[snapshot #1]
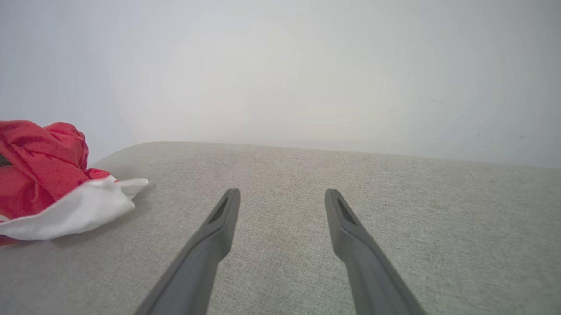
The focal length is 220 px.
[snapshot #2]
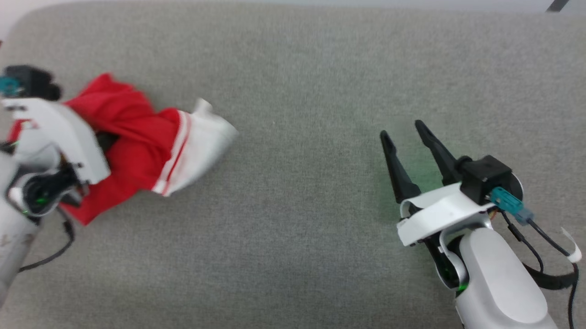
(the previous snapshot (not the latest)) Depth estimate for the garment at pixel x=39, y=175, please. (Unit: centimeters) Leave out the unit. 22.7
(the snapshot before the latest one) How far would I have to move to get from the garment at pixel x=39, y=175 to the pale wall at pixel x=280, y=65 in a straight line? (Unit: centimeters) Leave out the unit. 41.9
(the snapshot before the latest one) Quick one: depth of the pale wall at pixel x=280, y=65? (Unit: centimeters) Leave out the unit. 46.6
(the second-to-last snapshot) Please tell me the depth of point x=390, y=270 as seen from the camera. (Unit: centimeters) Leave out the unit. 6.6
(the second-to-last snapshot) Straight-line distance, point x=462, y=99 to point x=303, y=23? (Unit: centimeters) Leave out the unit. 31.7
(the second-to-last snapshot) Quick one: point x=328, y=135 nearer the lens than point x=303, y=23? Nope
